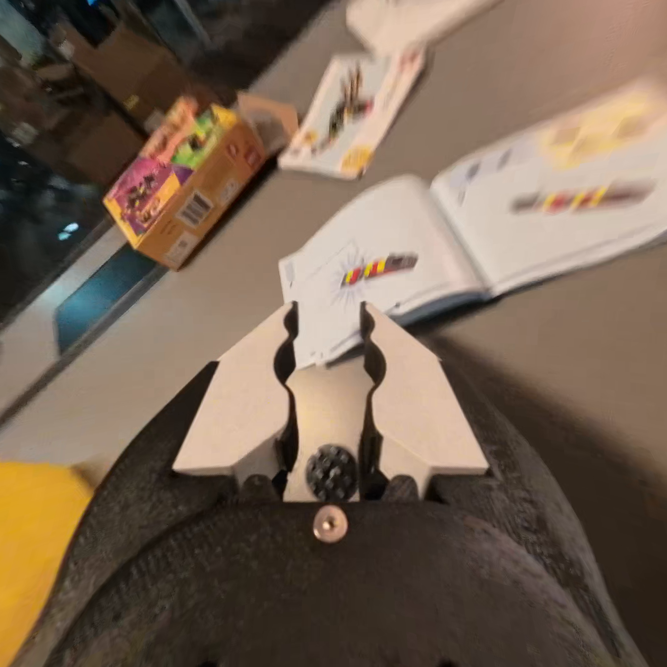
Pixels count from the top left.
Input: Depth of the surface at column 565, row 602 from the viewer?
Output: Close to 4.2 cm.
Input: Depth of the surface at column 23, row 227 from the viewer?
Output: Close to 290.3 cm.
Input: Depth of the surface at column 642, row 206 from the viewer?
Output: Close to 15.0 cm.
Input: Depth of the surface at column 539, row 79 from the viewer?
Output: Close to 21.2 cm.
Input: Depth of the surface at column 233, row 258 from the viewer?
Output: Close to 27.5 cm.
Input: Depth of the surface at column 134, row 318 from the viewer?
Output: Close to 30.0 cm.
